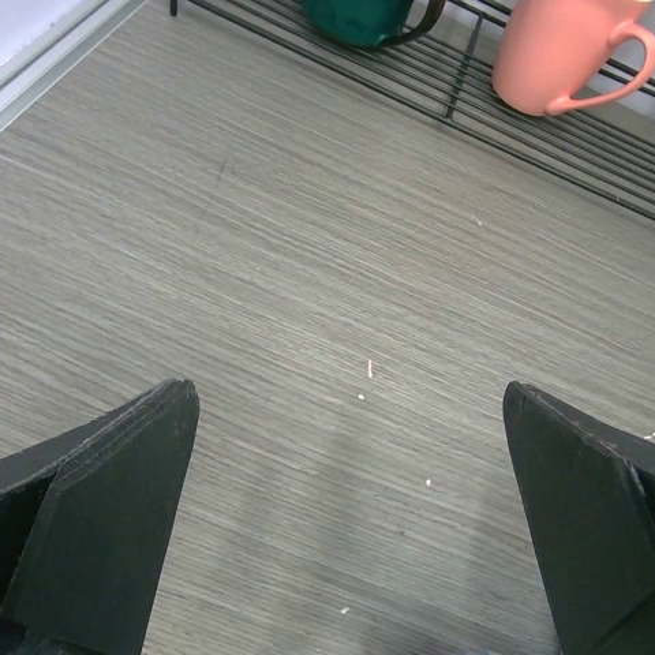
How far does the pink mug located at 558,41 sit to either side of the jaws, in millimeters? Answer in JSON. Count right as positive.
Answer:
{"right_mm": 140}
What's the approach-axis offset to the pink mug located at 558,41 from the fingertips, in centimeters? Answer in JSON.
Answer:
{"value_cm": 29.8}
